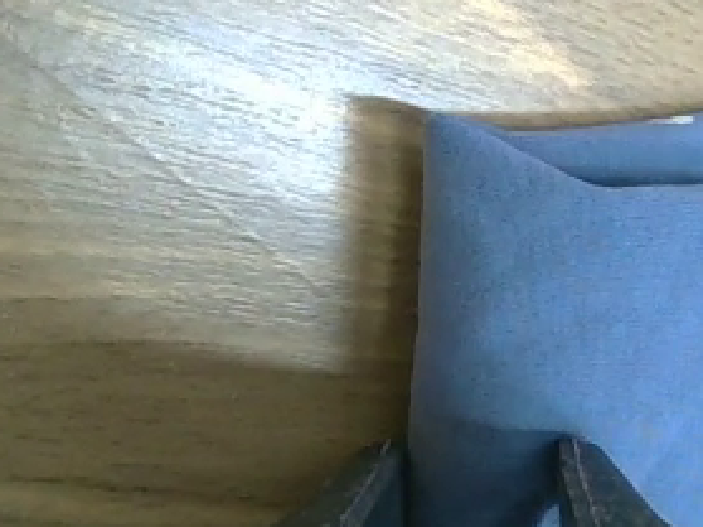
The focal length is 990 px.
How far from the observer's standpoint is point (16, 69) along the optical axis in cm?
11.6

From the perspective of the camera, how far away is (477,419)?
0.490 feet

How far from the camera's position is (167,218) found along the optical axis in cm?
12.7

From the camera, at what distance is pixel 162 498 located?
135 mm

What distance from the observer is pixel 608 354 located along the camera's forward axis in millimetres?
161

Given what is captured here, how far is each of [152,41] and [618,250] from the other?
0.078 metres

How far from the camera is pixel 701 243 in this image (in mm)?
166

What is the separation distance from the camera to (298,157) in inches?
5.25

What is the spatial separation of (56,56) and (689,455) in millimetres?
127

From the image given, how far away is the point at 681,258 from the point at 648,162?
0.060ft

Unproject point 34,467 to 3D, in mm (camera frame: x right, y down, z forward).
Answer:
(-38, 25, 127)

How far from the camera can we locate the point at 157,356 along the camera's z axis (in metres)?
0.131

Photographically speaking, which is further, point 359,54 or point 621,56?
point 621,56

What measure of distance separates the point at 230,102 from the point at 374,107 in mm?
20

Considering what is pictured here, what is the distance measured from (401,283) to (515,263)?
0.68 inches

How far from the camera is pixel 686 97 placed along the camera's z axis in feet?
0.536

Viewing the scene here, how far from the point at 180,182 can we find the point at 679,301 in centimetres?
8.8

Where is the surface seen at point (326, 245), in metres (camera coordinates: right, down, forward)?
(-0.003, -0.002, 0.138)

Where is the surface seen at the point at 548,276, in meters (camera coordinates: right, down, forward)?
(0.030, 0.002, 0.151)
